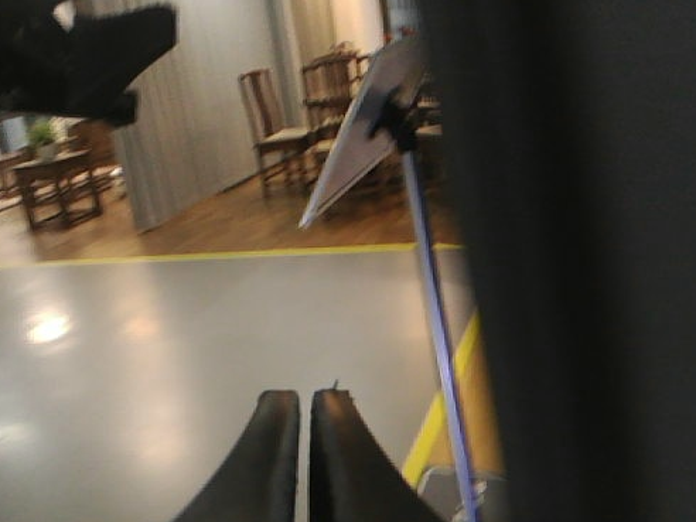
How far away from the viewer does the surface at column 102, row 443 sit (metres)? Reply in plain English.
The surface at column 102, row 443 is at a depth of 2.101 metres.
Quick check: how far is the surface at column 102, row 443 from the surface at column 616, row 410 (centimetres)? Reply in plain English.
Measured in 3D, the distance from the surface at column 102, row 443 to the surface at column 616, row 410 is 212.1 centimetres.
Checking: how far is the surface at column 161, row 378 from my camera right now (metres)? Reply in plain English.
The camera is separated from the surface at column 161, row 378 by 2.464 metres.
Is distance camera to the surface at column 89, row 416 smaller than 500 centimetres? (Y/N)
Y
